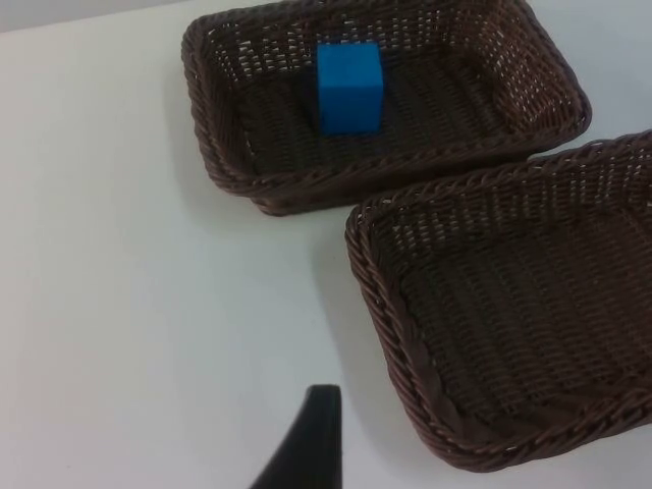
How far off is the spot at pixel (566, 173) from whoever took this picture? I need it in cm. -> 45.6
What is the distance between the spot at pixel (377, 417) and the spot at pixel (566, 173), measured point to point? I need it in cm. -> 22.1
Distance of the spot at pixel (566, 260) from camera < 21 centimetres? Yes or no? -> No
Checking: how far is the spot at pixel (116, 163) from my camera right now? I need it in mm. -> 521
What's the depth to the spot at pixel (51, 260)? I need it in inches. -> 18.5
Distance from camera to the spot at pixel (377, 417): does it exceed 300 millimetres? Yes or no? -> Yes
